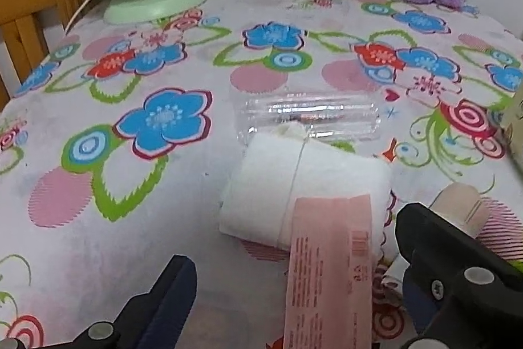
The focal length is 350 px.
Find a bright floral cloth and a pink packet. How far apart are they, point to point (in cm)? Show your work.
Bright floral cloth: pixel (101, 173), depth ≈ 22.3 cm
Pink packet: pixel (329, 273), depth ≈ 15.4 cm
Difference across the image ≈ 16.0 cm
Depth difference = 22.3 − 15.4 = 6.9 cm
Distance = √(difference across the image² + depth difference²) = √(16.0² + 6.9²) = 17.4 cm
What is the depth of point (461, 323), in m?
0.063
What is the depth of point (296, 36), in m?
0.379
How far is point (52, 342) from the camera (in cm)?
13.4
